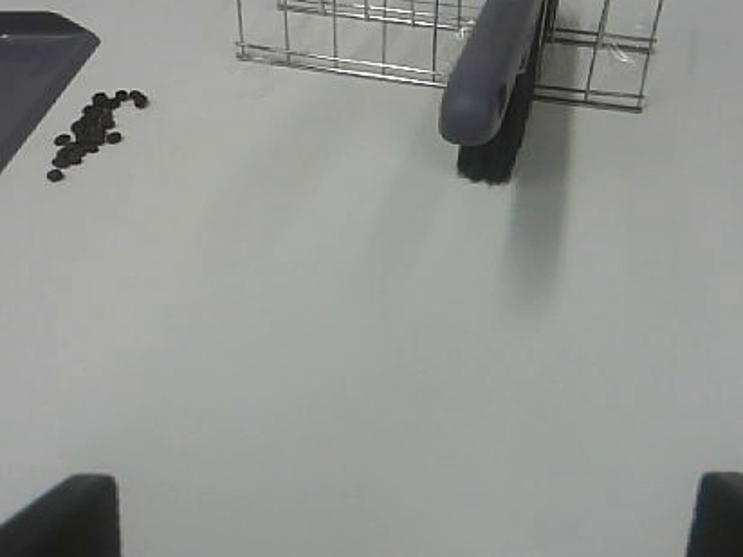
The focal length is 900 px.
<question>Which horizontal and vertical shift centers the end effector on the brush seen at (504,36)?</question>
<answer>5.6 centimeters right, then 3.5 centimeters up.</answer>
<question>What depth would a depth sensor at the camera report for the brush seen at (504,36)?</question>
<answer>44.5 centimeters.</answer>
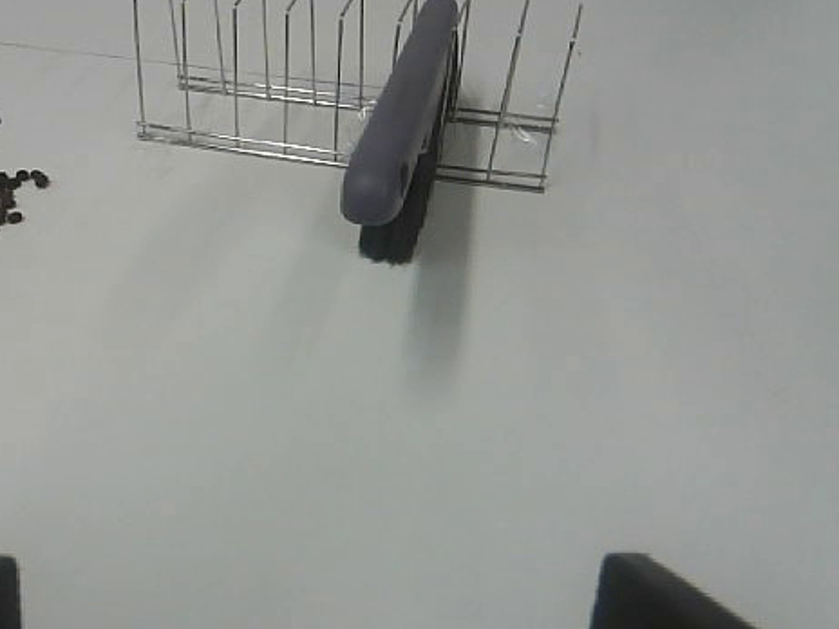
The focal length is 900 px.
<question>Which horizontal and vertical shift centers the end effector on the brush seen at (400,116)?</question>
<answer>5.3 centimeters right, then 3.5 centimeters up.</answer>
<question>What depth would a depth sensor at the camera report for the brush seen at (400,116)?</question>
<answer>44.3 centimeters.</answer>
